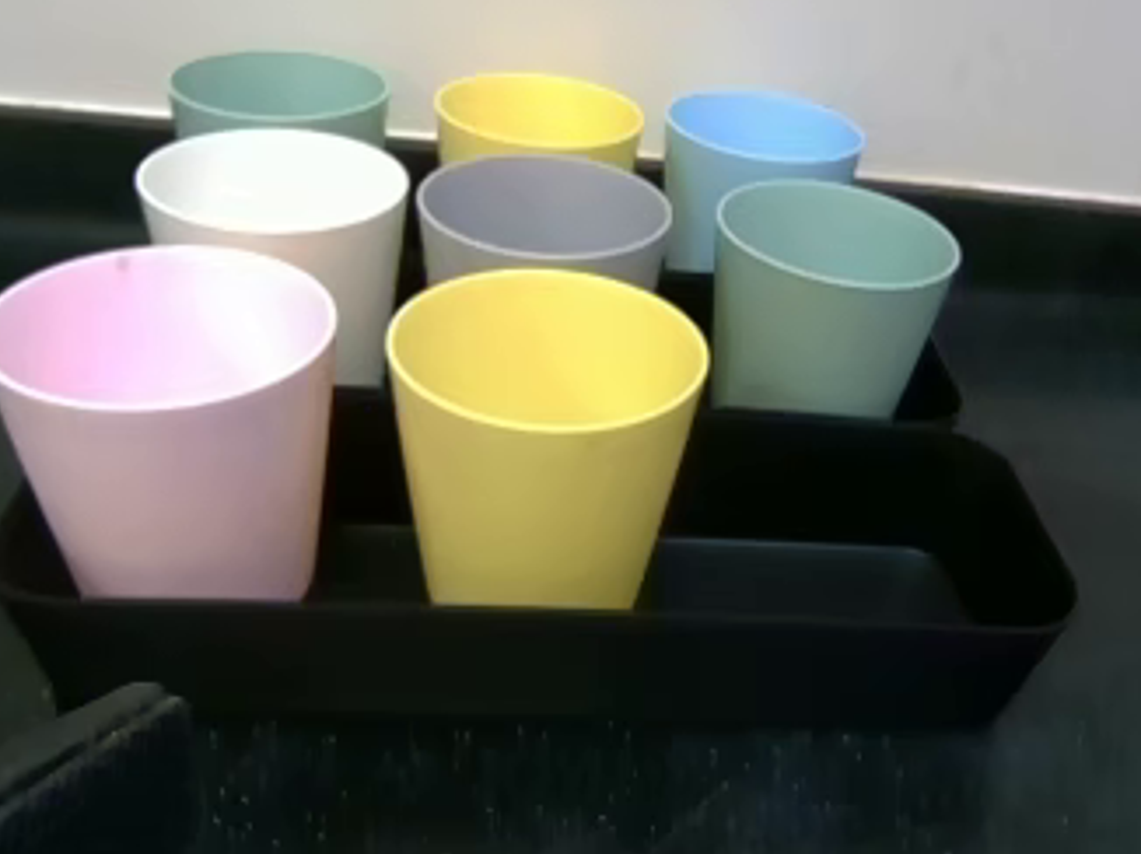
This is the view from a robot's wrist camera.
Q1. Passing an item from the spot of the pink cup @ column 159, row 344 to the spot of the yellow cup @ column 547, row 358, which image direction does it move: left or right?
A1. Right

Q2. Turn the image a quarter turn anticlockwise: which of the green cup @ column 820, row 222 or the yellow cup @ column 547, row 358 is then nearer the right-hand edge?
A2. The yellow cup

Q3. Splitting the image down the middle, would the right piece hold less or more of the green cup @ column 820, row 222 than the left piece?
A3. More

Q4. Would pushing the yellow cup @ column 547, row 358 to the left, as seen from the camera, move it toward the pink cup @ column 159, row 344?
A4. Yes

